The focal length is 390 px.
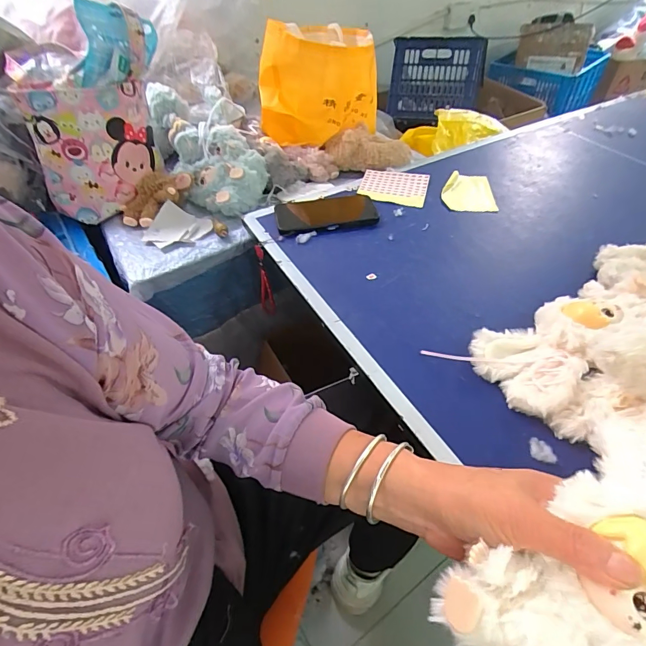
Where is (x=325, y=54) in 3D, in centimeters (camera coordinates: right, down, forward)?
(0.6, -44.3, 64.5)

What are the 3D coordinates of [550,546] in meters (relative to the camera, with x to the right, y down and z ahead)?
(0.128, 0.126, 0.219)

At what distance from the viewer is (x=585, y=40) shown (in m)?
1.663

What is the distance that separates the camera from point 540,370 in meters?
0.410

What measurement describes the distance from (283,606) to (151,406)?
39.9 centimetres

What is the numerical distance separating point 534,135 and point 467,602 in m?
0.921

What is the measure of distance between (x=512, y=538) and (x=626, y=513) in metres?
0.066

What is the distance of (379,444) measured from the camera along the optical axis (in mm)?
314

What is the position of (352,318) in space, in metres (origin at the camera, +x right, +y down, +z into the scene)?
(0.039, -0.006, 0.507)

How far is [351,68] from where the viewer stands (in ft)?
2.177

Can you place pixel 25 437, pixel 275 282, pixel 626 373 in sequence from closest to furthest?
1. pixel 25 437
2. pixel 626 373
3. pixel 275 282

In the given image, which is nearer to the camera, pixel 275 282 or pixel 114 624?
pixel 114 624

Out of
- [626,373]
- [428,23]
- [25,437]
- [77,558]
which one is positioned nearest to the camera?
[25,437]

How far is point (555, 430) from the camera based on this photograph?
38.2cm

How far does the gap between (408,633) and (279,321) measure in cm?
61.9

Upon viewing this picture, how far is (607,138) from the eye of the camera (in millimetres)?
830

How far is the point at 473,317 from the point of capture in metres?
0.491

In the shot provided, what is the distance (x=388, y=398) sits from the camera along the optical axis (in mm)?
423

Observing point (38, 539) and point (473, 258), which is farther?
point (473, 258)

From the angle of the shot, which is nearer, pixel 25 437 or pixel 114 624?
pixel 25 437

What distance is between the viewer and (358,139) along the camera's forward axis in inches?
29.17

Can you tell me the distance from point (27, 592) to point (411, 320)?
0.416 metres

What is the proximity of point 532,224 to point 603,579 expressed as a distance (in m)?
0.562
